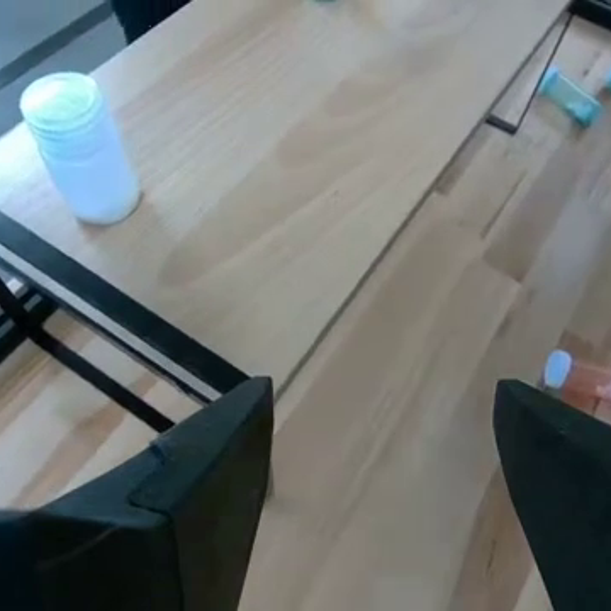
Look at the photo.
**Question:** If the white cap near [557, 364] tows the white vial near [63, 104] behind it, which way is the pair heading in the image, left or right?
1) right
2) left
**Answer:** 1

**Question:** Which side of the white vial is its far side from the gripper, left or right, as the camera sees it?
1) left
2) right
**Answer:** 1

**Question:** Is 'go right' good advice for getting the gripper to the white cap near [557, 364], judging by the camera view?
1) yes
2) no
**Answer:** 1

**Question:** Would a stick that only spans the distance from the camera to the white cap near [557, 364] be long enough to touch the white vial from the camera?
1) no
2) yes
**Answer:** 2

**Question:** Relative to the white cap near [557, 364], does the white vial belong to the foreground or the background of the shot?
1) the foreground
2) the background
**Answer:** 1

